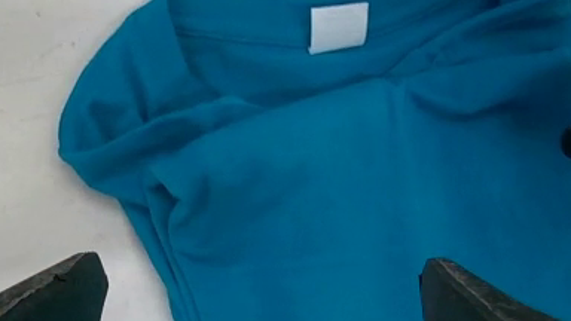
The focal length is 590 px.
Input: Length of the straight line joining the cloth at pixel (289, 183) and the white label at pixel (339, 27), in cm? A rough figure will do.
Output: Looks like 8 centimeters.
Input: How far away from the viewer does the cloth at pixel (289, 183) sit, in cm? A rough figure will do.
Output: 24 centimeters, roughly.
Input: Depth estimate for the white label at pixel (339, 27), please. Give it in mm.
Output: Around 260 millimeters.
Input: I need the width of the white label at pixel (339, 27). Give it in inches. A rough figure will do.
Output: Somewhere near 1 inch.
